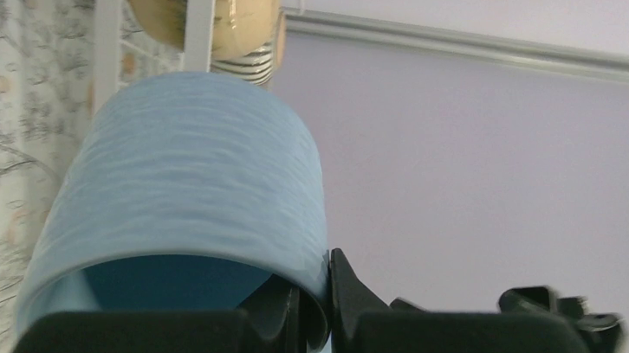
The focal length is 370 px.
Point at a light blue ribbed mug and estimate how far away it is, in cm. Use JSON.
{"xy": [187, 213], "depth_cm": 9.4}
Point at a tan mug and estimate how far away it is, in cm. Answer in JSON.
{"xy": [246, 9], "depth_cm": 23.0}
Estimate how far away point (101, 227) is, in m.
0.092
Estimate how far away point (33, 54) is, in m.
0.220
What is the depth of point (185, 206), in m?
0.095
